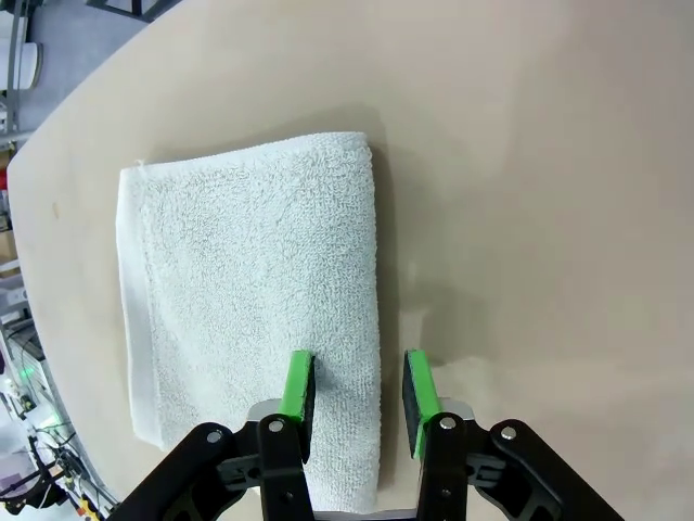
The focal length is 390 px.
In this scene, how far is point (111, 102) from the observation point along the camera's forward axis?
9.11 inches

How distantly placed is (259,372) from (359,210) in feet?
0.291

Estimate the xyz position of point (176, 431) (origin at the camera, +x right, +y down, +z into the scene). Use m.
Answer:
(-0.110, 0.106, 0.219)

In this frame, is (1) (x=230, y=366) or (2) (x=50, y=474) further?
(2) (x=50, y=474)

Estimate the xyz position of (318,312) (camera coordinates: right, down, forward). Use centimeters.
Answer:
(-1.1, 1.7, 14.6)

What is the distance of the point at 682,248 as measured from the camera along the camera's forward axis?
3.93 inches

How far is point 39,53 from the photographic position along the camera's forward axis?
2.276 metres

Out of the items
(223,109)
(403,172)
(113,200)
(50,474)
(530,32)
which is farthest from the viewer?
(50,474)

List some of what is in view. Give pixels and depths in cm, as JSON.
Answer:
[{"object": "cream-white towel", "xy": [248, 304], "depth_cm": 16.5}]

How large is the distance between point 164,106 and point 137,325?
0.133 metres

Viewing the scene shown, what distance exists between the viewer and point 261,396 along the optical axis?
175 mm

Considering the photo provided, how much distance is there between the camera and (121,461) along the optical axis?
1.378 ft

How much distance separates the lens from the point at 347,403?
0.496ft

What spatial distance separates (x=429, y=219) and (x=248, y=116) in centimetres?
9.9

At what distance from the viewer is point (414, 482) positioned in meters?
0.181

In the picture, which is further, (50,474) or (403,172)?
(50,474)

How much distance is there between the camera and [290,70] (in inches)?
6.20

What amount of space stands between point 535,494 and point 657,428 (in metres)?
0.092
